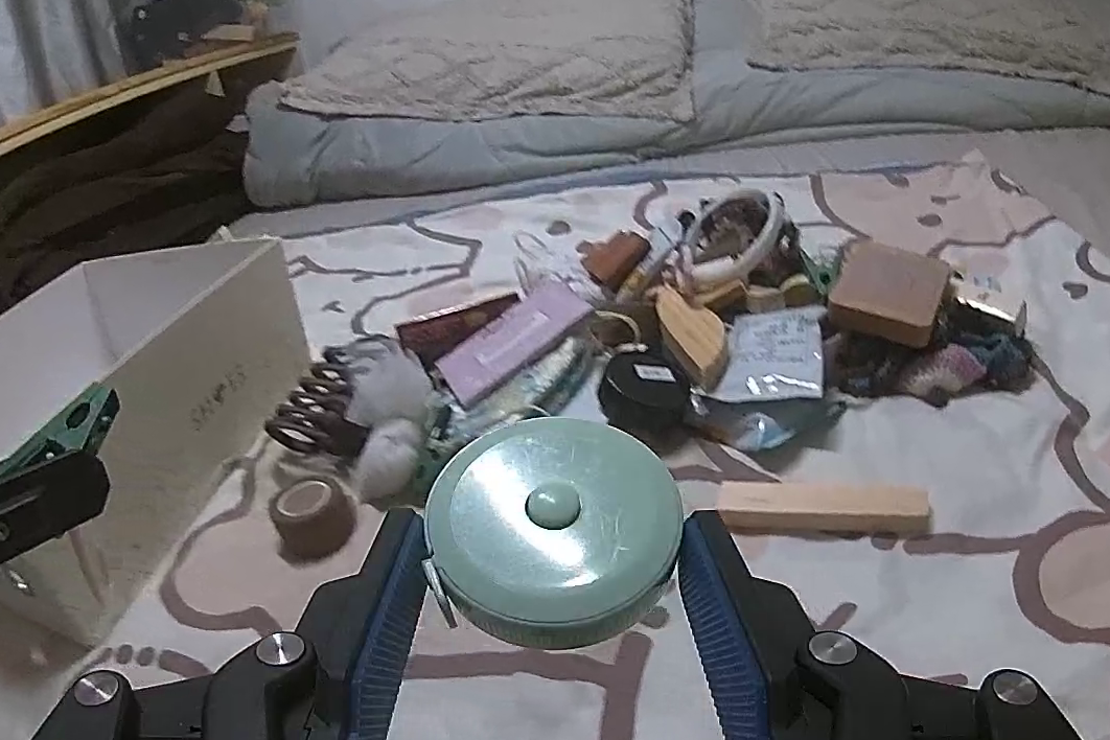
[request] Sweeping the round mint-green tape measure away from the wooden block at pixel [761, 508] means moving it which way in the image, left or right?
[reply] left
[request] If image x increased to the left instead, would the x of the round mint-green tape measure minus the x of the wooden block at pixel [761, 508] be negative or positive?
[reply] positive
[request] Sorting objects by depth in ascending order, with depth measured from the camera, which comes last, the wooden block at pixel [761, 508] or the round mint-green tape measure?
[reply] the wooden block
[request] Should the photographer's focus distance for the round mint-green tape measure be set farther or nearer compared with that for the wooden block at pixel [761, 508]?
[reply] nearer
